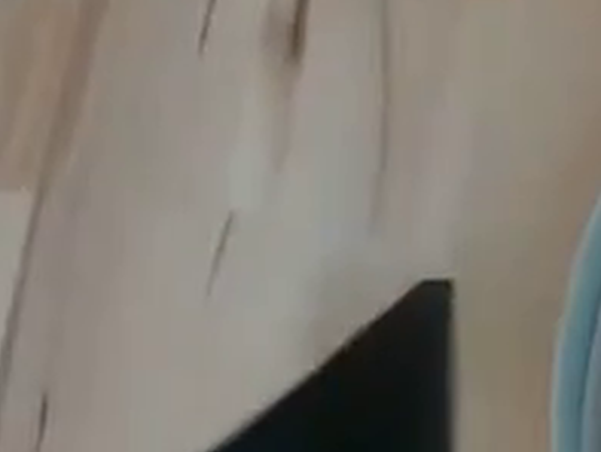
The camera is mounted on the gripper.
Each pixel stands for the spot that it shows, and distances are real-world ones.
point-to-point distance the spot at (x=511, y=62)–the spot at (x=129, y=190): 93 mm.
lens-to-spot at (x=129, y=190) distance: 238 mm.
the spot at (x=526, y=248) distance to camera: 219 mm.
